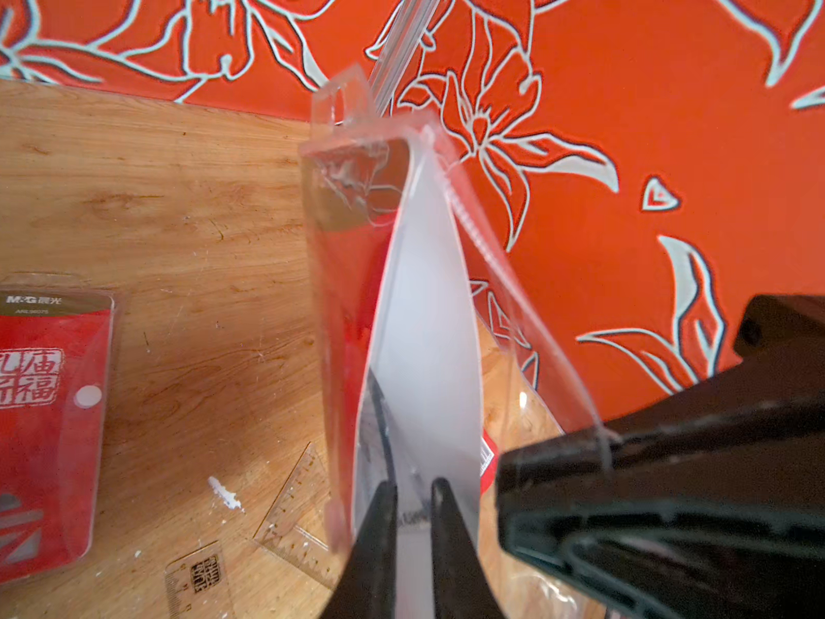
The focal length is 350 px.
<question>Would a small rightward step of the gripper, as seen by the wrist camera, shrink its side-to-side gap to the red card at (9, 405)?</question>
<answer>No</answer>
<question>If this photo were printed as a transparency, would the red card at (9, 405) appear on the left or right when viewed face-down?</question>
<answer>Right</answer>
